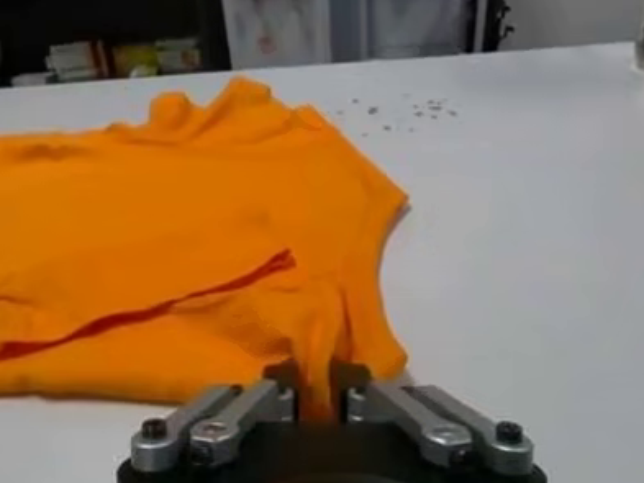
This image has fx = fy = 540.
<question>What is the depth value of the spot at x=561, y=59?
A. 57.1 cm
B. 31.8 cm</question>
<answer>A. 57.1 cm</answer>
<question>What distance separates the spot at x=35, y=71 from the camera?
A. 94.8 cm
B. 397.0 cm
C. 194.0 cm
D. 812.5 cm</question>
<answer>C. 194.0 cm</answer>
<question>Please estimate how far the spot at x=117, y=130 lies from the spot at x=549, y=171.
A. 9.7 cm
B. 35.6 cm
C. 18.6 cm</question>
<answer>B. 35.6 cm</answer>
